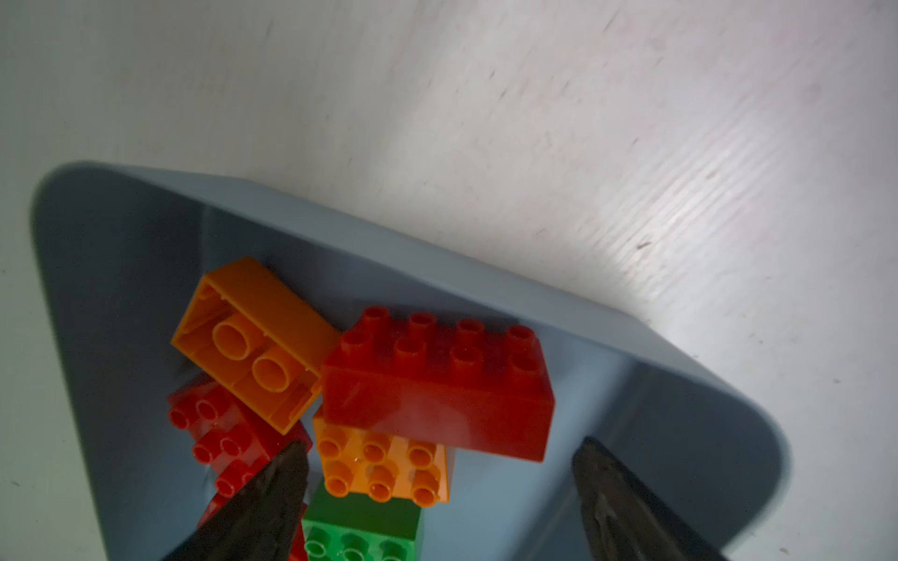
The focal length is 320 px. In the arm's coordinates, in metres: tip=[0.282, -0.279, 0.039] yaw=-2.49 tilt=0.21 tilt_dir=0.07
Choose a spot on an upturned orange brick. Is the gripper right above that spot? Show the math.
Upturned orange brick: pixel (253, 340)
Spot straight below the gripper: (444, 453)
Offset right in the picture ≈ -0.064 m
Offset up in the picture ≈ 0.027 m
Picture right, in the arm's axes = (cos(yaw), sin(yaw)) = (cos(-2.49), sin(-2.49)) = (-0.795, -0.606)
Picture up, in the arm's axes = (-sin(yaw), cos(yaw)) = (0.606, -0.795)
Move = offset right · picture right + offset up · picture up = -0.064 · (-0.795, -0.606) + 0.027 · (0.606, -0.795) = (0.067, 0.017) m
New position = tip + move = (0.282, -0.279) + (0.067, 0.017) = (0.349, -0.262) m
Length of the move = √(0.067² + 0.017²) = 0.069 m
Lined up (within 0.02 m)? 0.069 ≥ 0.02, so no
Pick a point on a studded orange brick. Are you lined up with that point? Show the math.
Studded orange brick: pixel (384, 466)
Spot straight below the gripper: (444, 453)
Offset right in the picture ≈ -0.023 m
Offset up in the picture ≈ -0.019 m
Picture right, in the arm's axes = (cos(yaw), sin(yaw)) = (cos(-2.49), sin(-2.49)) = (-0.795, -0.606)
Picture up, in the arm's axes = (-sin(yaw), cos(yaw)) = (0.606, -0.795)
Move = offset right · picture right + offset up · picture up = -0.023 · (-0.795, -0.606) + (-0.019) · (0.606, -0.795) = (0.007, 0.029) m
New position = tip + move = (0.282, -0.279) + (0.007, 0.029) = (0.289, -0.250) m
Length of the move = √(0.007² + 0.029²) = 0.030 m
Lined up (within 0.02 m)? 0.030 ≥ 0.02, so no
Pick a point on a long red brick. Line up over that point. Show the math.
Long red brick: pixel (438, 389)
Spot straight below the gripper: (444, 453)
Offset right in the picture ≈ -0.002 m
Offset up in the picture ≈ 0.022 m
Picture right, in the arm's axes = (cos(yaw), sin(yaw)) = (cos(-2.49), sin(-2.49)) = (-0.795, -0.606)
Picture up, in the arm's axes = (-sin(yaw), cos(yaw)) = (0.606, -0.795)
Move = offset right · picture right + offset up · picture up = -0.002 · (-0.795, -0.606) + 0.022 · (0.606, -0.795) = (0.015, -0.016) m
New position = tip + move = (0.282, -0.279) + (0.015, -0.016) = (0.297, -0.295) m
Length of the move = √(0.015² + (-0.016)²) = 0.022 m
Lined up to begin with (within 0.02 m)? 0.022 ≥ 0.02, so no
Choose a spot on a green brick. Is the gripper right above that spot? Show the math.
Green brick: pixel (358, 529)
Spot straight below the gripper: (444, 453)
Offset right in the picture ≈ -0.035 m
Offset up in the picture ≈ -0.050 m
Picture right, in the arm's axes = (cos(yaw), sin(yaw)) = (cos(-2.49), sin(-2.49)) = (-0.795, -0.606)
Picture up, in the arm's axes = (-sin(yaw), cos(yaw)) = (0.606, -0.795)
Move = offset right · picture right + offset up · picture up = -0.035 · (-0.795, -0.606) + (-0.050) · (0.606, -0.795) = (-0.002, 0.061) m
New position = tip + move = (0.282, -0.279) + (-0.002, 0.061) = (0.280, -0.218) m
Length of the move = √((-0.002)² + 0.061²) = 0.061 m
Lined up (within 0.02 m)? 0.061 ≥ 0.02, so no
